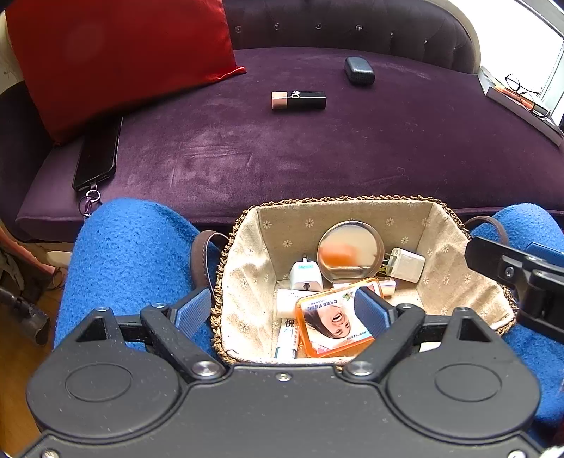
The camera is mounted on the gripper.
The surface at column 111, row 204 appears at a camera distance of 174 mm.
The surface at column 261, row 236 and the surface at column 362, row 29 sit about 568 mm from each other.
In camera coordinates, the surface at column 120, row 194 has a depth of 286 mm.
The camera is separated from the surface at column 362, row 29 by 478 mm.
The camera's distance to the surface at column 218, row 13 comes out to 342 mm.
